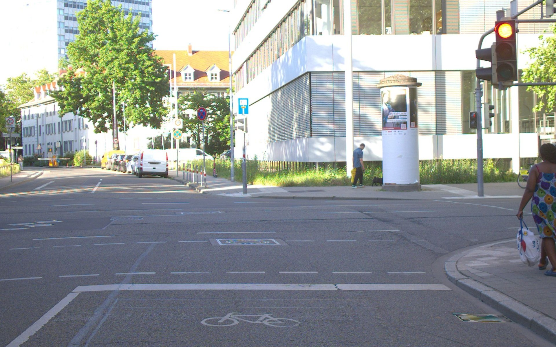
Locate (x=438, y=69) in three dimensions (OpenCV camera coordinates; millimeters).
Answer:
(7797, -4796, 47544)

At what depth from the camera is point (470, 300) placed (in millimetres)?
10735

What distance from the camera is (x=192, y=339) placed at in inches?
325

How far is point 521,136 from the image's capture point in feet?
158

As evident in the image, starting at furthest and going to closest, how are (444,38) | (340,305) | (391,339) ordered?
(444,38) > (340,305) > (391,339)

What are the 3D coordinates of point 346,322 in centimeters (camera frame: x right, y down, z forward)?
(65, 141, 924)

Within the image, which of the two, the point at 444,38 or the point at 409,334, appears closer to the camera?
the point at 409,334

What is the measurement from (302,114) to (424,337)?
44.9 metres

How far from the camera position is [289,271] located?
1301 centimetres

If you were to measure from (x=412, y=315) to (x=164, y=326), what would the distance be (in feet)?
8.06

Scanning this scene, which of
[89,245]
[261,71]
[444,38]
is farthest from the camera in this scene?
[261,71]

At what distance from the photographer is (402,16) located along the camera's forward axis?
4757cm

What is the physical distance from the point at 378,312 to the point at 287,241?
23.0 feet

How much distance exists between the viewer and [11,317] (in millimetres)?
9653

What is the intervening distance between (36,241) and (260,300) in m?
8.38

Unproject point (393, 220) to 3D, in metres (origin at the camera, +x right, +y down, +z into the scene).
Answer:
(2.53, 1.10, 21.50)

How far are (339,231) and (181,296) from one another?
8449 mm

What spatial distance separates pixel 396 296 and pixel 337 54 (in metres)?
36.7

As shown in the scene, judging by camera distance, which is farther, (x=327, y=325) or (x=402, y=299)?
(x=402, y=299)

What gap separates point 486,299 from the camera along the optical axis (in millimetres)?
10843

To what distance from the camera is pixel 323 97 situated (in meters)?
47.1

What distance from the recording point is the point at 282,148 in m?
61.3

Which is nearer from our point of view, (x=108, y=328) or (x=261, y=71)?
(x=108, y=328)
